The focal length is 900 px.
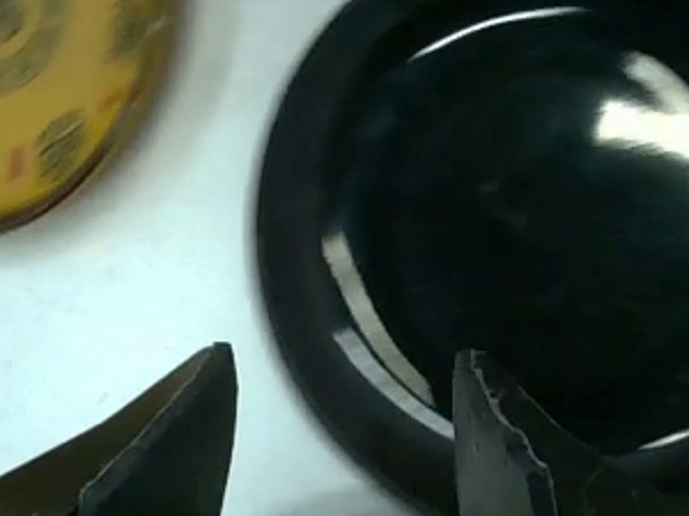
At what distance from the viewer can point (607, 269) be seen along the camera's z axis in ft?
0.706

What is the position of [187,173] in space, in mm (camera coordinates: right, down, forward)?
(-46, -25, 269)

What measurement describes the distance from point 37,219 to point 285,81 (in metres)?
0.093

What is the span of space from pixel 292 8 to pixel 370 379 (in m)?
0.106

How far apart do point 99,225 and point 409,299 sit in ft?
0.345

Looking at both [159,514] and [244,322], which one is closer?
[159,514]

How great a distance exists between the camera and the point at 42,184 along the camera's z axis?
0.932 ft

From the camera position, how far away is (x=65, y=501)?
0.085m

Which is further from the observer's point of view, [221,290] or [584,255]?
[221,290]

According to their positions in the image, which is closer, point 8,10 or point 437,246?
point 437,246

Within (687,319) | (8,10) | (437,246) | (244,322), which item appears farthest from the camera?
(8,10)

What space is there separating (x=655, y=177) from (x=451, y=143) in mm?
51

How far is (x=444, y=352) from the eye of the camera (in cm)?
23.3

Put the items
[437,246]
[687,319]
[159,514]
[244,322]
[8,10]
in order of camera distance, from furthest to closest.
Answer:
[8,10]
[244,322]
[437,246]
[687,319]
[159,514]

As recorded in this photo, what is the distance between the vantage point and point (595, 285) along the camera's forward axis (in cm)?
21.6

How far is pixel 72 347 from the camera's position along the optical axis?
0.286 m

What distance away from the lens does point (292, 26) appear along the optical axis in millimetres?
255

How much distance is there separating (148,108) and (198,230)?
0.134 ft

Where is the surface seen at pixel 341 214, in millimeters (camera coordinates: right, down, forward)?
(-1, -12, 241)

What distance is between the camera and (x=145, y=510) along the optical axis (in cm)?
9.6

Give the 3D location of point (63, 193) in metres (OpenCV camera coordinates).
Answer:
(-0.086, -0.020, 0.279)

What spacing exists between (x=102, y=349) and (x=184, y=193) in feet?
0.185

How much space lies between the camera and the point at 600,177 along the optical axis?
21.6cm
